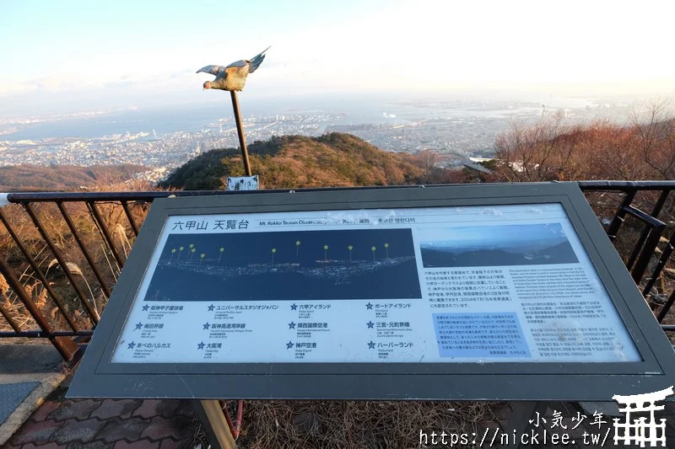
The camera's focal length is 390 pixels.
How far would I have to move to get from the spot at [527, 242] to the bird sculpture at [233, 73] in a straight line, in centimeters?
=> 135.4
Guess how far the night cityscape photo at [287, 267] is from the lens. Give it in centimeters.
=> 93.2
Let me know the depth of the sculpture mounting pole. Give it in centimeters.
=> 166.5
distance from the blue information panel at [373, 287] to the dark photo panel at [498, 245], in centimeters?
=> 31.6
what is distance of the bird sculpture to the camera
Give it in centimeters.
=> 167.5
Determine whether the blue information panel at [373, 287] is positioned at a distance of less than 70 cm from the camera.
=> No.
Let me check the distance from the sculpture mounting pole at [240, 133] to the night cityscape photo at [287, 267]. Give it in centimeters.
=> 92.8
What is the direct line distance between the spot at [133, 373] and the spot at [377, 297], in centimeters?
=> 54.3
